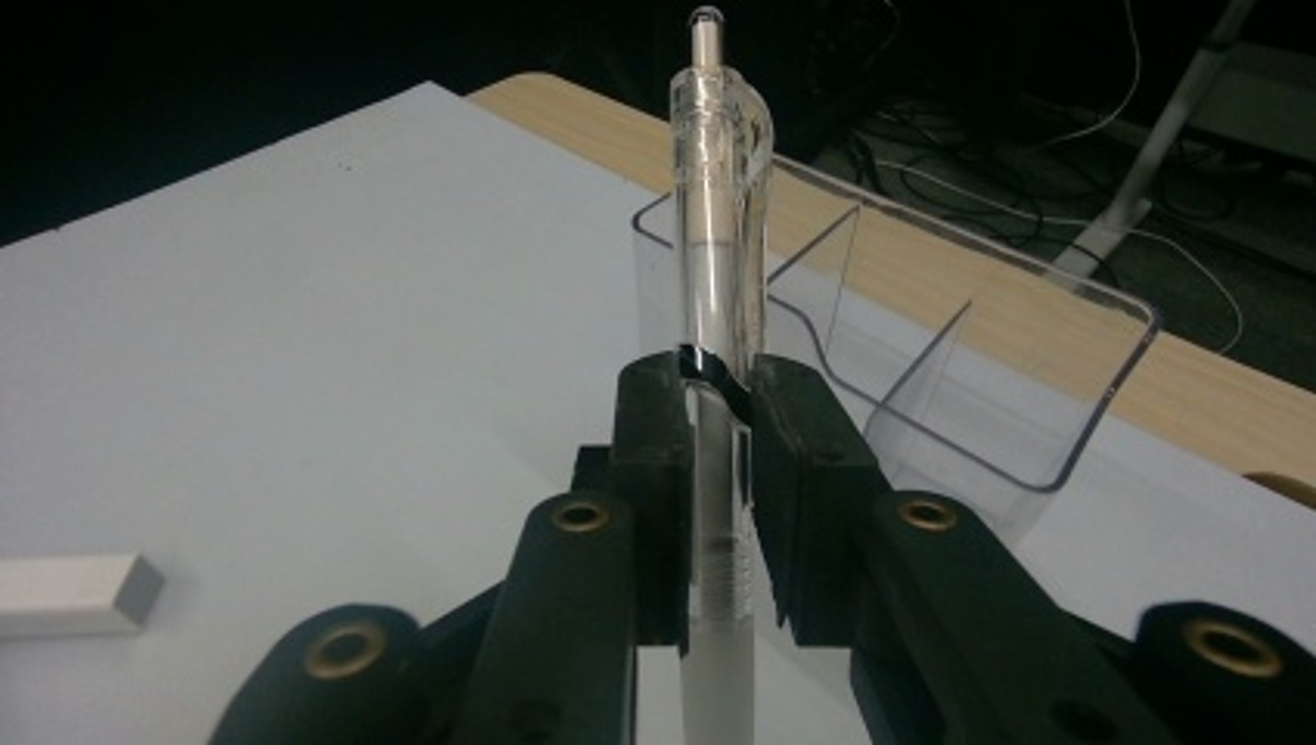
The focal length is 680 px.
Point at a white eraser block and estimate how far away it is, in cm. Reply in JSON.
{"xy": [69, 597], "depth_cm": 20.3}
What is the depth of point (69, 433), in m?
0.274
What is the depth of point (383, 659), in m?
0.055
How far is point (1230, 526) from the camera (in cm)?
23.8
